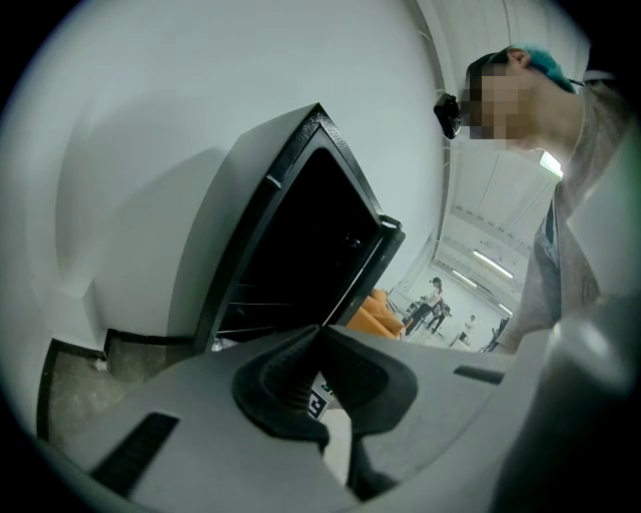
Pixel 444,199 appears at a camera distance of 2.346 metres.
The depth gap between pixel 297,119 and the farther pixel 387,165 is 0.732 metres.
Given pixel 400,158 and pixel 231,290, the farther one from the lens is pixel 400,158.
